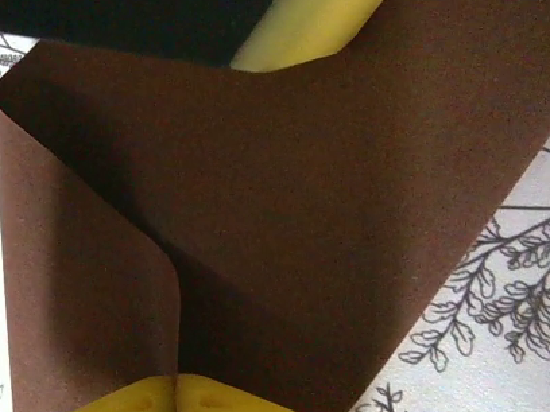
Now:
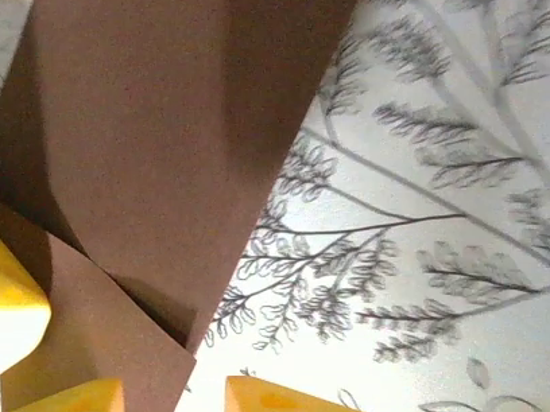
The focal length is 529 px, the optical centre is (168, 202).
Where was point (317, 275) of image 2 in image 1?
[512, 266]
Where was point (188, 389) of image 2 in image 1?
hidden
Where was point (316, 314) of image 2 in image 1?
[506, 320]
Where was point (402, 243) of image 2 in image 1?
out of view
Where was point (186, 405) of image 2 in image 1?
out of view
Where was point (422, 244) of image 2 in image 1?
out of view
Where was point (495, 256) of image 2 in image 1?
out of view
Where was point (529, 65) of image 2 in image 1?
out of view
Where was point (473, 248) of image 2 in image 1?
out of view
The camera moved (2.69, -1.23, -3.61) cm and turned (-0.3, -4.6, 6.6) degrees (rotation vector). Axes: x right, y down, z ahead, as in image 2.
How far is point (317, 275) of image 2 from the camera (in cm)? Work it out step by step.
In image 1: (512, 266)
Lens distortion: small
With the camera's turn undone = (512, 266) rotated by (0.3, 4.6, -6.6) degrees = (581, 222)
Shift in x = 581 - 317 = 264 px
Pixels from centre = 581 - 168 = 413 px
Depth = (focal length × move right - pixels from centre × move ahead) / shift = (529 × 2.69 - 413 × (-3.61)) / 264 = (1423.01 - (-1490.93)) / 264 = 2913.94 / 264 = 11.0 cm
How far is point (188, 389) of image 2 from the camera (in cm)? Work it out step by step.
In image 1: hidden, so can't triangulate
Depth ≈ 12.2 cm
